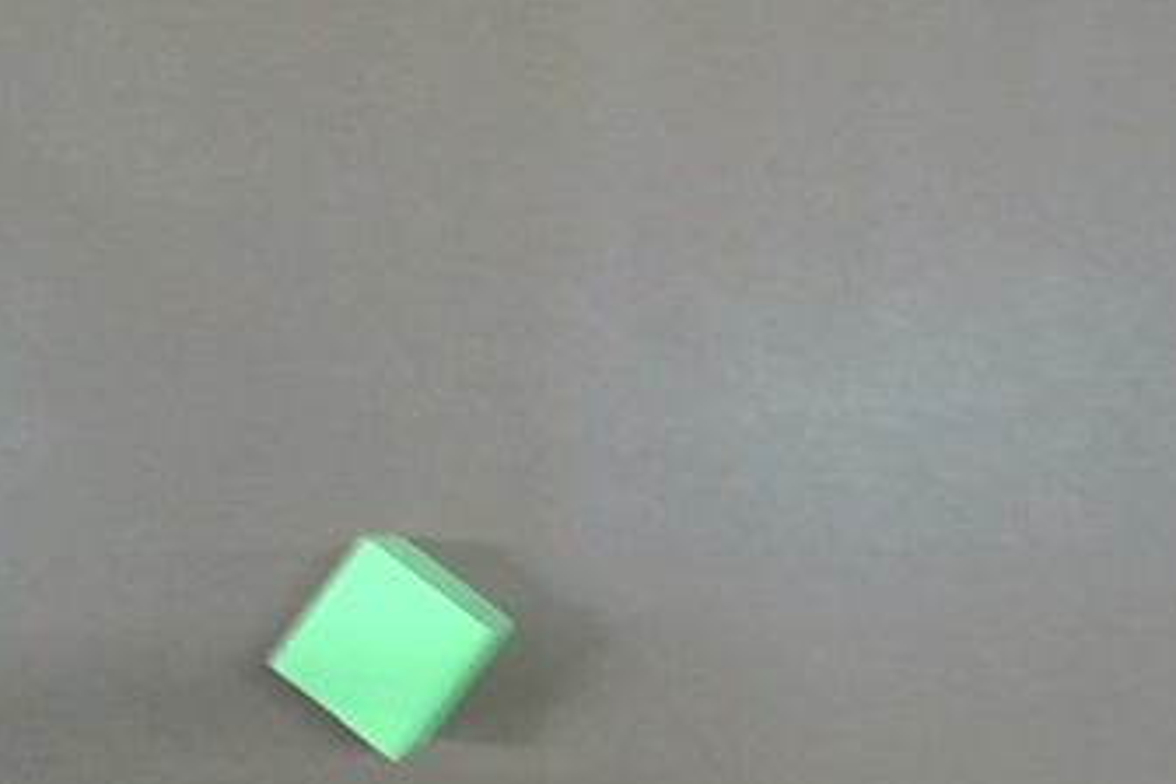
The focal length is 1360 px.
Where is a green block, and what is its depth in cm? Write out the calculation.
Position in the image: (390, 645)
Opposite edges: (319, 589), (461, 697)
Apparent span = sqrt((461 - 319)^2 + (697 - 589)^2) = 178 px
Physical span ≈ 6.6 cm
Depth = focal length * physical span / apparent span = 1360 * 6.6 / 178 = 50.4 cm
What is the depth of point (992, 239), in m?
0.574
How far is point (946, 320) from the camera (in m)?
0.572
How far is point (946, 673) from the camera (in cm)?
56.7
